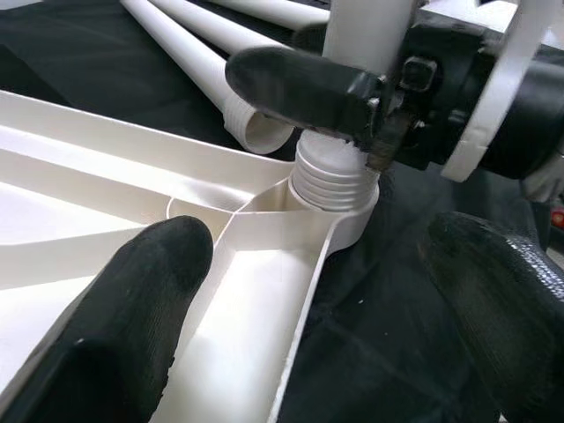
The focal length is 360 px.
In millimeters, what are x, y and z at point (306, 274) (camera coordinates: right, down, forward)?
(12, 35, 197)

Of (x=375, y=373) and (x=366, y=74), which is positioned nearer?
(x=366, y=74)

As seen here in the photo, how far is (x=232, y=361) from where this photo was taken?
6.45 inches

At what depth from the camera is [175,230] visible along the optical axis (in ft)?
0.282

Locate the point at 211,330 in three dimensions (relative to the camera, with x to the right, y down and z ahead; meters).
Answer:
(-0.035, 0.058, 0.174)

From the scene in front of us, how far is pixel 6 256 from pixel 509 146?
0.215 meters

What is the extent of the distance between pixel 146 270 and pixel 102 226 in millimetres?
162

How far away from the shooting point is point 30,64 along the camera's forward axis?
399 millimetres

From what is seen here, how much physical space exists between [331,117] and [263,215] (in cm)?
7.6

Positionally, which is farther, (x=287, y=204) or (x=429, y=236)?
(x=287, y=204)

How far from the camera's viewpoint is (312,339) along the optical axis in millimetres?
179

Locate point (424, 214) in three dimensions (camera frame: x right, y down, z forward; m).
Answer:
(0.095, 0.003, 0.244)

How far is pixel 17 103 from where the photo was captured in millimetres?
258

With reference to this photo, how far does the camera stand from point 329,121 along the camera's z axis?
0.438 feet

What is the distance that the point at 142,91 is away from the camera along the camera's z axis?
35.9 cm

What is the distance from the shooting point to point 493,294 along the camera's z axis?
0.071 meters

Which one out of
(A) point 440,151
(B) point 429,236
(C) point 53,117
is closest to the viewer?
(B) point 429,236

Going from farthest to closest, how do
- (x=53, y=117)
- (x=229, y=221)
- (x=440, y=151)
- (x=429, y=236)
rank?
(x=53, y=117)
(x=229, y=221)
(x=440, y=151)
(x=429, y=236)

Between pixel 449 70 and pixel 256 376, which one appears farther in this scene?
pixel 256 376

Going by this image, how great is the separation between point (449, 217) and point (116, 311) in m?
0.078

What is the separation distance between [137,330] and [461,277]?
0.226ft

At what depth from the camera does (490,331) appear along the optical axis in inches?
2.80

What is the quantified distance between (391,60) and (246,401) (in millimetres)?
149
